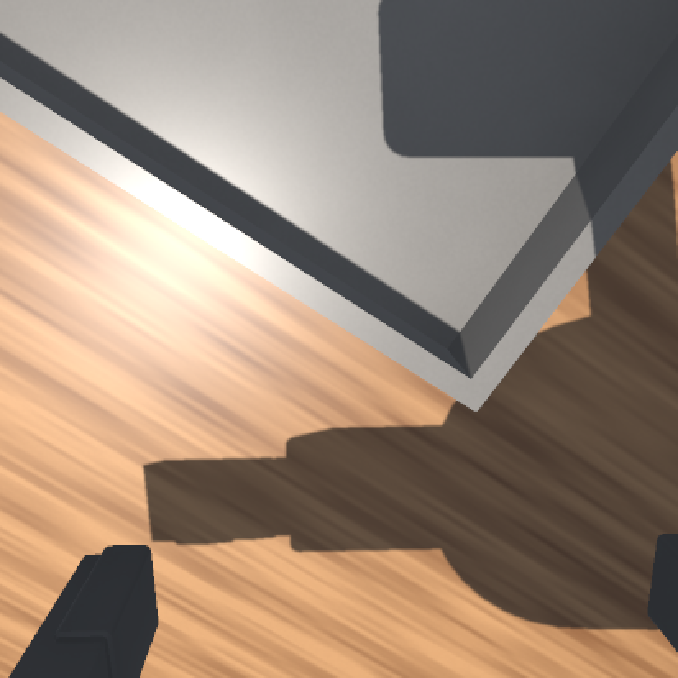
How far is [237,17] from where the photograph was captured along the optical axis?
4.23 inches

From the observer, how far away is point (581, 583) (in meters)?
0.144

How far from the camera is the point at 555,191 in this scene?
0.118 metres

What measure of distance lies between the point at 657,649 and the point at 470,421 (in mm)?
77

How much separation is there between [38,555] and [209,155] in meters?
0.100

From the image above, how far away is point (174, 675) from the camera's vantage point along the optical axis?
0.481ft

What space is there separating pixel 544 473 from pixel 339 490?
0.046 m

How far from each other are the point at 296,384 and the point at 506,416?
0.046 m

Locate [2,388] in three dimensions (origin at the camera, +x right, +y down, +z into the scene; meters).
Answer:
(-0.073, 0.011, 0.126)

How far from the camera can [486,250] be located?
120 millimetres

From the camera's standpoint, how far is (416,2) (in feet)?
0.355

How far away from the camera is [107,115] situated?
0.111m

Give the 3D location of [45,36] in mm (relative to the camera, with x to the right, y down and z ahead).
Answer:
(-53, -55, 107)

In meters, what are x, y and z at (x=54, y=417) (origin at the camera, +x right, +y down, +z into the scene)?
(-0.062, 0.017, 0.128)

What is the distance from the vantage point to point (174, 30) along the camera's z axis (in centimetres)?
10.7

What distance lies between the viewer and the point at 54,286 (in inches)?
4.77
